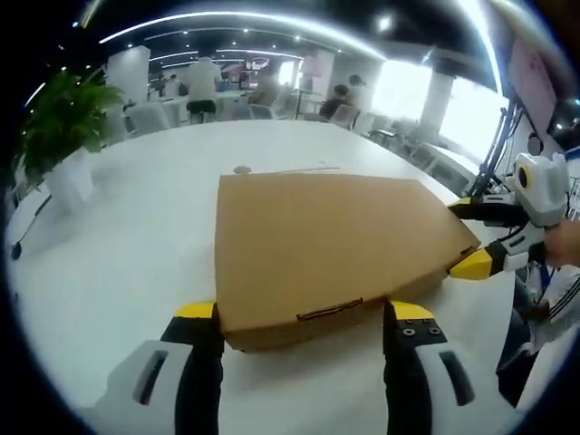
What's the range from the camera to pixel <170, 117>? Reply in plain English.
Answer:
Measured from the camera, pixel <170, 117> is 81.5 inches away.
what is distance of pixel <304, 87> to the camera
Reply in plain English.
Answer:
The image puts pixel <304, 87> at a depth of 118.2 inches.
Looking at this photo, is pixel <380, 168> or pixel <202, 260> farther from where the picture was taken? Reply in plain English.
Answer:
Comparing pixel <380, 168> with pixel <202, 260>, the object at greater depth is pixel <380, 168>.
